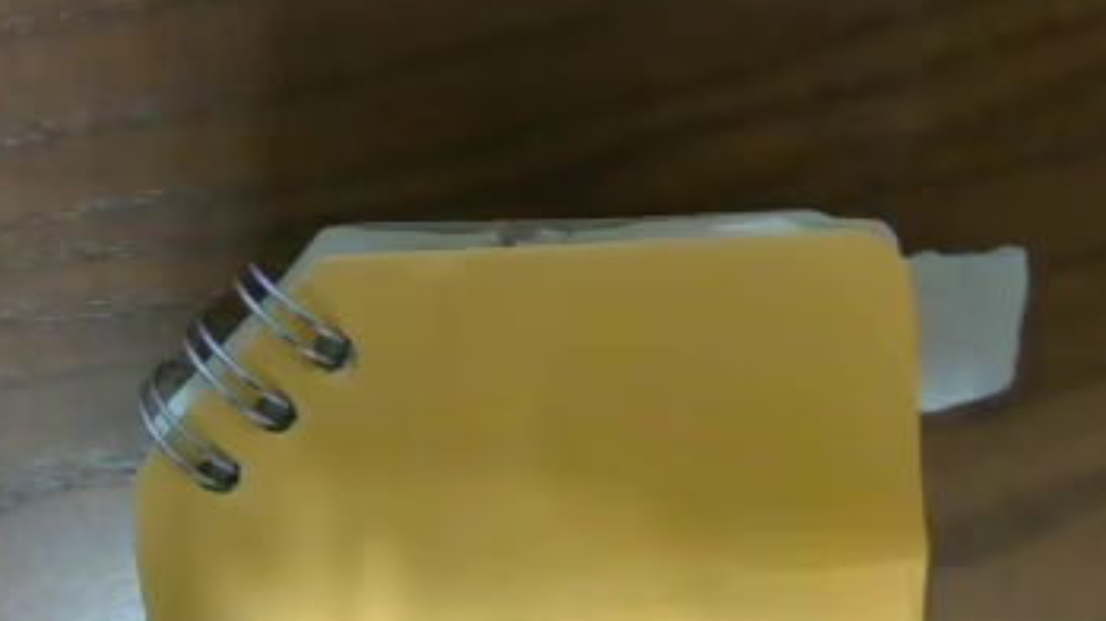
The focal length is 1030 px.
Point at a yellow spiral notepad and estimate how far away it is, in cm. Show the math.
Pixel: (537, 527)
Edges: (144, 578), (923, 569)
Apparent span = √((923 - 144)² + (578 - 569)²) = 779 px
Physical span ≈ 7.5 cm
Distance = focal length · physical span / apparent span = 1030 · 7.5 / 779 = 9.9 cm
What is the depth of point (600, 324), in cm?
9.7
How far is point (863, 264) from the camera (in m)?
0.097
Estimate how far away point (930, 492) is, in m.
0.123
